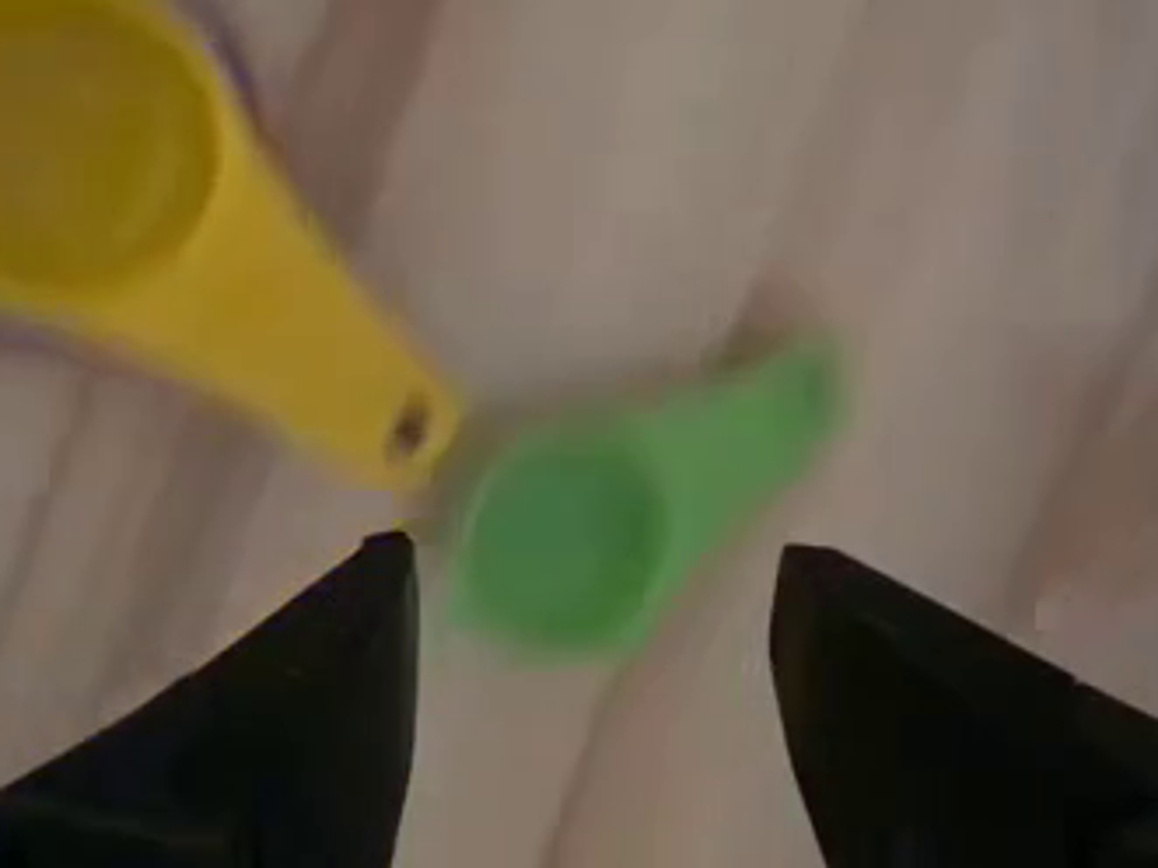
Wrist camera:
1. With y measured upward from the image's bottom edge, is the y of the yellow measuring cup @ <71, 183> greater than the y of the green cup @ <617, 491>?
yes
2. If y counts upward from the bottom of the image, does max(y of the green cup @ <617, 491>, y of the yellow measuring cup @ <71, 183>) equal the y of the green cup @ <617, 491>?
no
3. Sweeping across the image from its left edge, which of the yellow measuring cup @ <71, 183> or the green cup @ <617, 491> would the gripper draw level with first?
the yellow measuring cup
